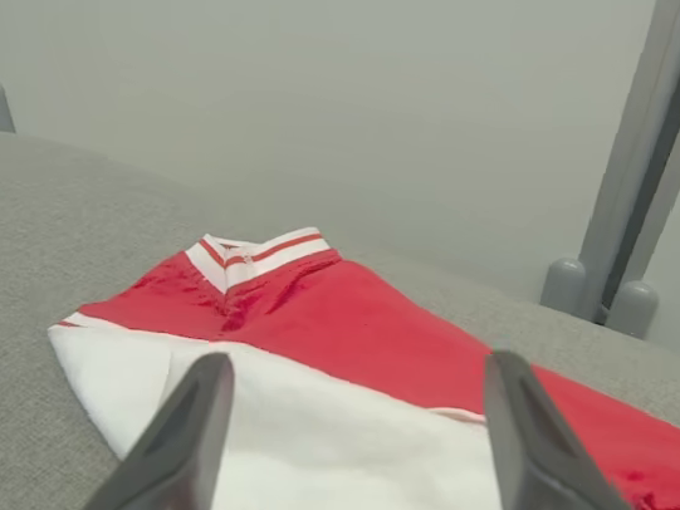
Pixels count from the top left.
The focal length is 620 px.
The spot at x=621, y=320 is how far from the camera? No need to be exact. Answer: 62 cm
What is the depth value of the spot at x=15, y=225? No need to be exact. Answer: 38 cm
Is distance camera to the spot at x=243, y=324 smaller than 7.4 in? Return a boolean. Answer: False
